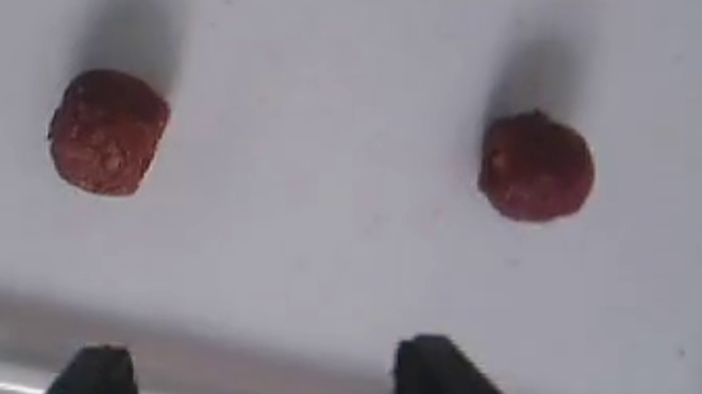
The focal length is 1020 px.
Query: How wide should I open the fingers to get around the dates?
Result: 0.9 inches
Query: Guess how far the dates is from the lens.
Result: 9.1 inches
